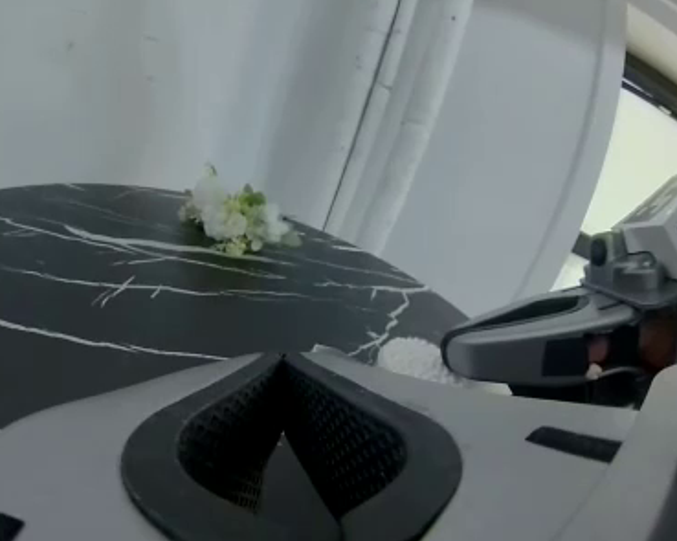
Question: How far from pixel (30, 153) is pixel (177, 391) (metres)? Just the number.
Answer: 0.467

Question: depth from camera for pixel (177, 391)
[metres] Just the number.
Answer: 0.073

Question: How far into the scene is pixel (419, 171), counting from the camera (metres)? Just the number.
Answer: 0.870

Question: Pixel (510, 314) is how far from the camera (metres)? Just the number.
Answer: 0.173

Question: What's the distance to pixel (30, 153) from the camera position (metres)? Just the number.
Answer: 0.223

